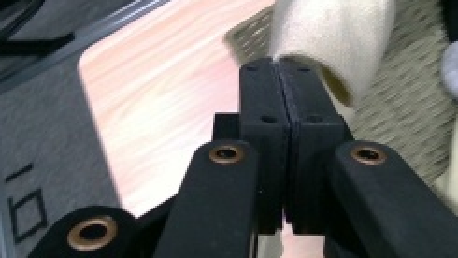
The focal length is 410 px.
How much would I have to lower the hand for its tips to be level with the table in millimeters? The tool tip's height over the table is 282 mm.
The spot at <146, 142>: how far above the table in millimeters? The spot at <146, 142> is 0 mm above the table.
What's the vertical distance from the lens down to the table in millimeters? The camera is 384 mm above the table.
